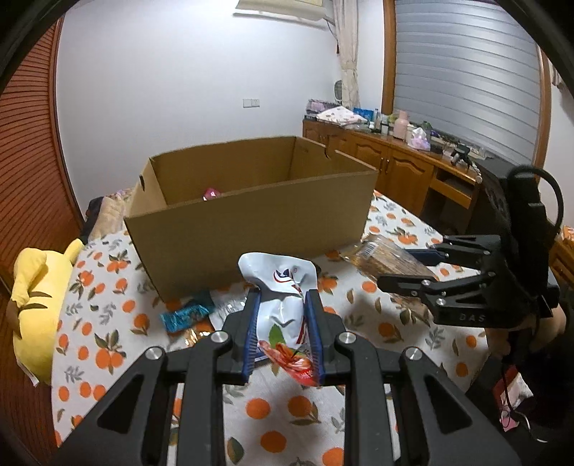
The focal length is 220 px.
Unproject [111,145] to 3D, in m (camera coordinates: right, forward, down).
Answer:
(-1.558, 1.382, -0.826)

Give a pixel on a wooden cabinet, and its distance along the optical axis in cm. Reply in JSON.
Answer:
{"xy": [394, 161], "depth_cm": 134.9}

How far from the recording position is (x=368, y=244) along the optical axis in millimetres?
210

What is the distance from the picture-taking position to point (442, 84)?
1074 millimetres

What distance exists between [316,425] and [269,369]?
7.1 cm

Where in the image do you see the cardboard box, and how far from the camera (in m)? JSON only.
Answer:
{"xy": [251, 222], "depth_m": 0.223}

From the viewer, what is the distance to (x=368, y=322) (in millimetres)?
224

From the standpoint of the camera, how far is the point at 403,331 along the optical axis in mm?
211

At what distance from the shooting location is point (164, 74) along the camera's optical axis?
50.46 inches

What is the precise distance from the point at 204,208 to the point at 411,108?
2040 millimetres

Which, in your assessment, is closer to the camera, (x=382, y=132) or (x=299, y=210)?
(x=299, y=210)

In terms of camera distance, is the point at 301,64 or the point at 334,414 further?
the point at 301,64

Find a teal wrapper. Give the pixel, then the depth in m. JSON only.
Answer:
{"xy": [186, 314], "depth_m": 0.208}

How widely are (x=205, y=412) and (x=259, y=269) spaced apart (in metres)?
0.089

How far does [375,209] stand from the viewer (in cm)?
43.9

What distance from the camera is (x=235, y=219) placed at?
8.37 inches

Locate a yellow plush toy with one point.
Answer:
(36, 301)

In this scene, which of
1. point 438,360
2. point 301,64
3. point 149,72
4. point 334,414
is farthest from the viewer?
point 301,64

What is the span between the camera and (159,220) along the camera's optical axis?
0.174m

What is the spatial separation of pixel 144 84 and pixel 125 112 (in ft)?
0.953

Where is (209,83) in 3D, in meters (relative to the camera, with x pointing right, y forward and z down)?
(-0.681, 1.542, -1.388)
